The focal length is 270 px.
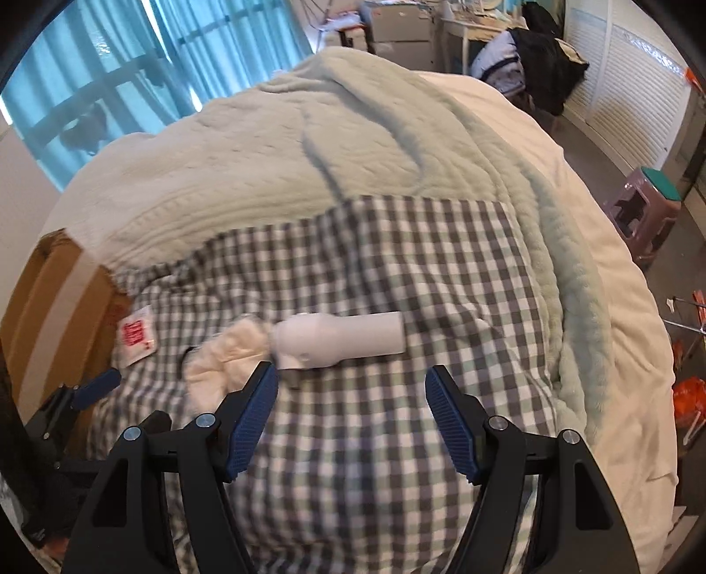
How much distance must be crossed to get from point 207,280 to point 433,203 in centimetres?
24.5

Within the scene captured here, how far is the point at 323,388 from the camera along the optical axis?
0.684 feet

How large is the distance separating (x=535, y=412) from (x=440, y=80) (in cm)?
71.5

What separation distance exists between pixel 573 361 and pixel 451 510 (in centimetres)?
16.8

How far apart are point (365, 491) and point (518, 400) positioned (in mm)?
121

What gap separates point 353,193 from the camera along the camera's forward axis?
0.818ft

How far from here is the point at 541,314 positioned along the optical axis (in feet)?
0.645

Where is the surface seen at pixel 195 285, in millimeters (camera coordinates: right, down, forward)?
(-178, -14, 275)

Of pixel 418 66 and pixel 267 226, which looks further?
pixel 418 66

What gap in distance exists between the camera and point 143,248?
0.292 m

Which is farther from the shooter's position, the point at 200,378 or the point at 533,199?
the point at 533,199

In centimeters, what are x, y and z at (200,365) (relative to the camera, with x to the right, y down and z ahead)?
(-12.3, 5.5, 19.4)

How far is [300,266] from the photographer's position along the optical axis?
255 millimetres

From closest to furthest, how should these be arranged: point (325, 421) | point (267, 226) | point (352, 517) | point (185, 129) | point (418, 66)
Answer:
point (352, 517), point (325, 421), point (267, 226), point (185, 129), point (418, 66)

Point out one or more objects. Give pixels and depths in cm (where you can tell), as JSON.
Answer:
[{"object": "stool", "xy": [647, 208]}, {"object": "pale green knit blanket", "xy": [283, 150], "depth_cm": 33.3}, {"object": "cardboard box", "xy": [53, 309]}, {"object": "white gadget", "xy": [340, 340], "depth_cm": 19.7}, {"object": "scrunchie", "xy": [225, 362], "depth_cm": 19.5}]

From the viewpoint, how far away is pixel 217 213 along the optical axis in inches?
10.67

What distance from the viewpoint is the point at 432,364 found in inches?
7.79

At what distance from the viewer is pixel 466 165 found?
0.275 meters
